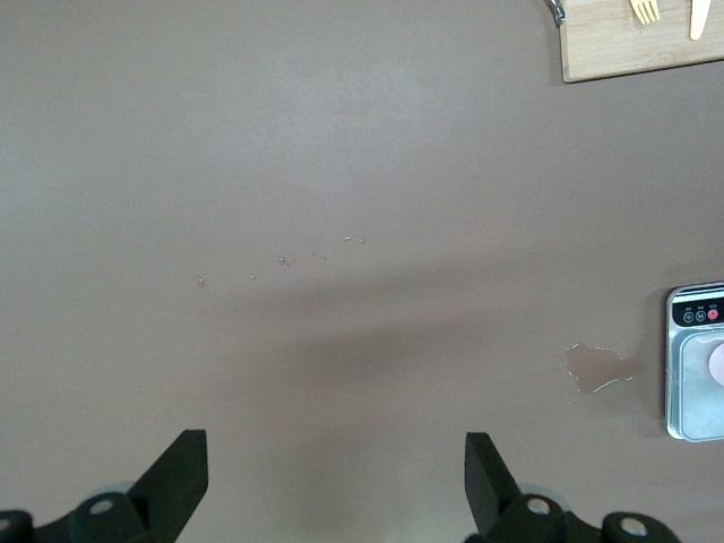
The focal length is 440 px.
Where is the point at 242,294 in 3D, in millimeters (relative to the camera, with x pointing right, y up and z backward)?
(-151, -22, -539)

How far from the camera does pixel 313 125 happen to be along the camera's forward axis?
49.8cm

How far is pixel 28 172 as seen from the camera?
0.508m

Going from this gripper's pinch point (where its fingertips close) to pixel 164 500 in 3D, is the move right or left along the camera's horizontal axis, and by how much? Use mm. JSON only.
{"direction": "left", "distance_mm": 45}

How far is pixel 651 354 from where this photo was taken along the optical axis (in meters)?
0.555

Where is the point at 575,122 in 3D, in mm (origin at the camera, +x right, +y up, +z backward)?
(240, 176, -497)

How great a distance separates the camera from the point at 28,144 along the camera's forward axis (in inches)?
19.76

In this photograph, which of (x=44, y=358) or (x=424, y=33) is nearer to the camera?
(x=424, y=33)

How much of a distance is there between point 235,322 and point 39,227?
0.259 metres

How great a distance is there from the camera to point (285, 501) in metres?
0.598

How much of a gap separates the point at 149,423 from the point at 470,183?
0.510 meters

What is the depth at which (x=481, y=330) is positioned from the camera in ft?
1.799

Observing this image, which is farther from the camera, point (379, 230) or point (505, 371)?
point (505, 371)

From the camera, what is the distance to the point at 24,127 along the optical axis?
1.634ft

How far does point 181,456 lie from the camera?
0.431 feet

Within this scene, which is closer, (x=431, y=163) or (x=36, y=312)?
(x=431, y=163)

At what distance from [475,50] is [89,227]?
493 mm

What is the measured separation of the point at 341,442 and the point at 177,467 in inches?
19.01

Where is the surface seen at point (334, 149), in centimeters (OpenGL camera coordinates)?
(-3.6, 14.5, -50.3)

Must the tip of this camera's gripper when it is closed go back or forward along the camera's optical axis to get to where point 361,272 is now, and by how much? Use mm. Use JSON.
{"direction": "forward", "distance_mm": 369}

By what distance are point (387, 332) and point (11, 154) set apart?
488 millimetres

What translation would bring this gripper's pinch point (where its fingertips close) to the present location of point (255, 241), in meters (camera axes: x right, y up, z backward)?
(-0.122, 0.104, -0.361)

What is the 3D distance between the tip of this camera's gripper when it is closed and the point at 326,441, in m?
0.446

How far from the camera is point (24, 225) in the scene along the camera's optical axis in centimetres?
52.1

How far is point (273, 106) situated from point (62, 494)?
0.590m
